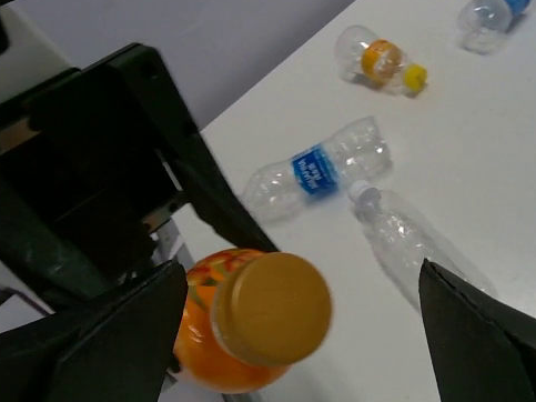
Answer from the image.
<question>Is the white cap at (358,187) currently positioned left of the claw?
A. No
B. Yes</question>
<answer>A</answer>
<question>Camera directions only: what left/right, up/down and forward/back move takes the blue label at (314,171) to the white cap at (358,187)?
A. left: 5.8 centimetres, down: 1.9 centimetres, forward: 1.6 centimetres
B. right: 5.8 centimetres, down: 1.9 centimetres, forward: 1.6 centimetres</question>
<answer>B</answer>
